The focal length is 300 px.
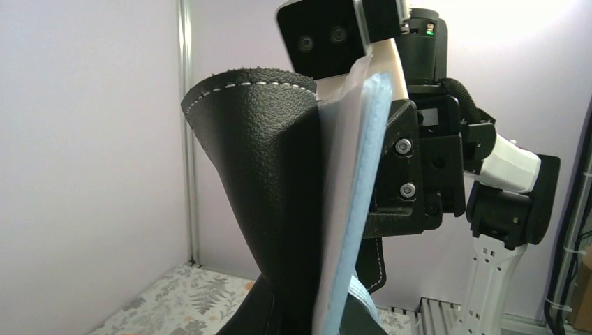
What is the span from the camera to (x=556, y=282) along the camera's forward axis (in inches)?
27.79

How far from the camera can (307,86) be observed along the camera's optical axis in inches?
2.81

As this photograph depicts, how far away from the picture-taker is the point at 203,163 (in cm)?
94.9

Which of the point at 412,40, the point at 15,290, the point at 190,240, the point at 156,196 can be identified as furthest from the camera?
the point at 190,240

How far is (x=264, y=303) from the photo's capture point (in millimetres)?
64

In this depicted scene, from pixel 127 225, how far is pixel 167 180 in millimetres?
171

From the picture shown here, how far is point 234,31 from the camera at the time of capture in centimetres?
82.2

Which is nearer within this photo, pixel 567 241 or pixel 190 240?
pixel 567 241

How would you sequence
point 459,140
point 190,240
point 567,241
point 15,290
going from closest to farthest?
point 459,140
point 15,290
point 567,241
point 190,240

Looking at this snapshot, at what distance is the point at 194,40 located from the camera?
2.823ft

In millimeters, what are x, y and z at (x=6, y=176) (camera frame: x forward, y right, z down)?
(501, -487, 17)

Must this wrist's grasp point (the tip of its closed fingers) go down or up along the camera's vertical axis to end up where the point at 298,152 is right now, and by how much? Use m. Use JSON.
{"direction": "up", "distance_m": 0.038}

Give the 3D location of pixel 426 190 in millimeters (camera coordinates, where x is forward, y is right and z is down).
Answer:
(160, 68, 13)

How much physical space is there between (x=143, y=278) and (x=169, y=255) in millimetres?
104

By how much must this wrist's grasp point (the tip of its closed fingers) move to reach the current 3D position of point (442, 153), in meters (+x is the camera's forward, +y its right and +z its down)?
(0.063, 0.074, -0.041)

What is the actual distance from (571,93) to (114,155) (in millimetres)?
1021

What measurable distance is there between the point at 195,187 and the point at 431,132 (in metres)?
0.91

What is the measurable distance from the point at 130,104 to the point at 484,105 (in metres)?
0.83

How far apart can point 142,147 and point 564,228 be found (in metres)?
1.03

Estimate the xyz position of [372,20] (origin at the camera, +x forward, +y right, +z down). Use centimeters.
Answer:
(14.5, 3.6, -7.0)

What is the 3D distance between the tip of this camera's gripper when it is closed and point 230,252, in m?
0.95

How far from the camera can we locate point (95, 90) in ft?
2.08

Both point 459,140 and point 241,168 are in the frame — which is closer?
point 241,168

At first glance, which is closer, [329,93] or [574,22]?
[329,93]

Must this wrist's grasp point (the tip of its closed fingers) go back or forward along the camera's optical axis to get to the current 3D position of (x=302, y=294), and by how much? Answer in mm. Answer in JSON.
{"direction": "back", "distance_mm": 28}

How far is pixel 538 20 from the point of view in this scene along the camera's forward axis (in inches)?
24.72

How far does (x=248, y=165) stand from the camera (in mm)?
66
